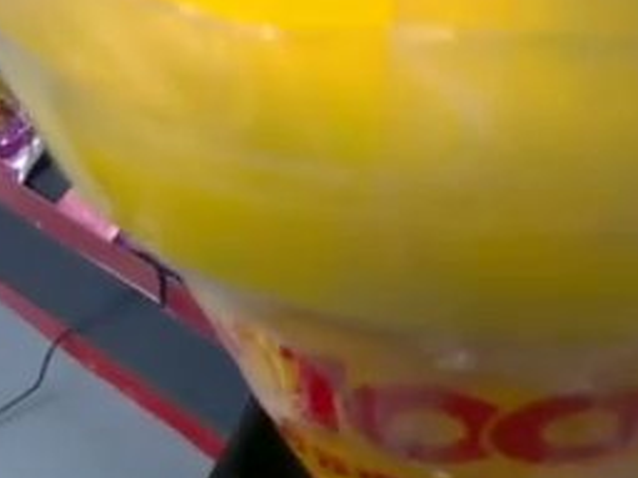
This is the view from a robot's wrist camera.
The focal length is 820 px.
Checking: how far is the spot at (8, 265) from my camera right now? Tell me briefly. Answer: 1.61 m.
What distance separates the spot at (18, 471) from the camera? Tell me briefly. Answer: Approximately 1.44 m.
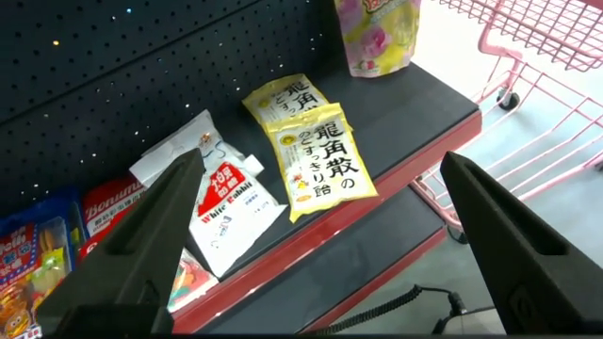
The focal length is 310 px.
Checking: how far is the spot at (454, 138) from my camera right now? Tell me briefly. Answer: 0.54 m.
What distance separates the spot at (236, 89) from the camera? Tell me briefly. Answer: Approximately 0.59 m.
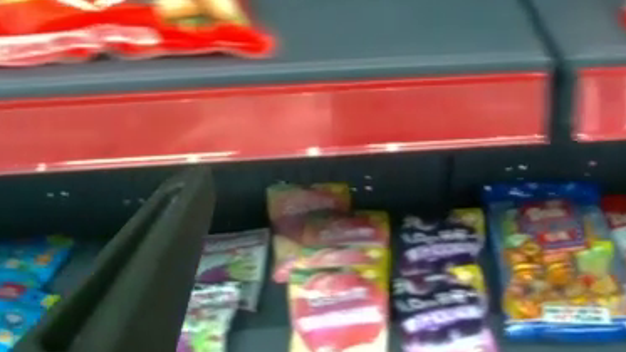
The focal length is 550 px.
Checking: how far is the spot at (141, 245) from my camera right now? Tell me briefly. Answer: 0.10 m.
What distance separates the spot at (37, 232) from the camera? Tell me briefly. Answer: Approximately 0.83 m.
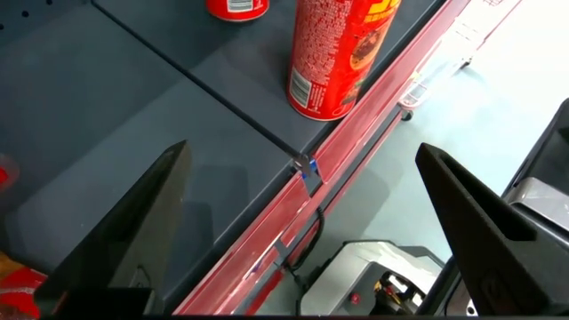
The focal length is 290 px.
Checking: how far is the spot at (251, 34) from my camera right now? Tell me briefly. Answer: 0.31 m.
What distance separates the spot at (483, 28) from the camera? Tell me briefly. Answer: Approximately 1.32 m.
